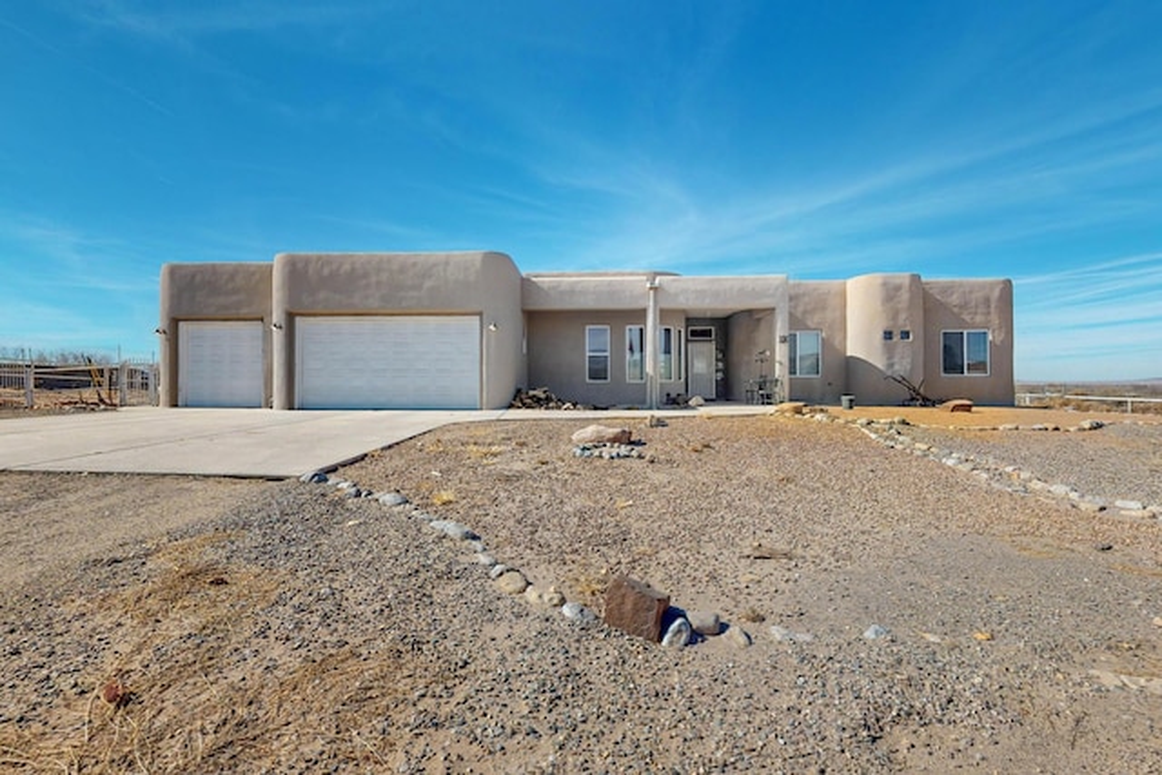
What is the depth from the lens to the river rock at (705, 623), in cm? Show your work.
Edge pixels: (689, 622), (722, 622)
True size across the view ≈ 18.0 cm
Apparent size = 722 - 689 = 33 px
Focal length ≈ 520 px
Depth = focal length * true size / apparent size = 520 * 18.0 / 33 = 283.6 cm
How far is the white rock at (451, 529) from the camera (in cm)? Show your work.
Edge pixels: (429, 523), (478, 537)
True size across the view ≈ 41.1 cm
Apparent size = sqrt((478 - 429)^2 + (537 - 523)^2) = 51 px
Depth = focal length * true size / apparent size = 520 * 41.1 / 51 = 419.1 cm
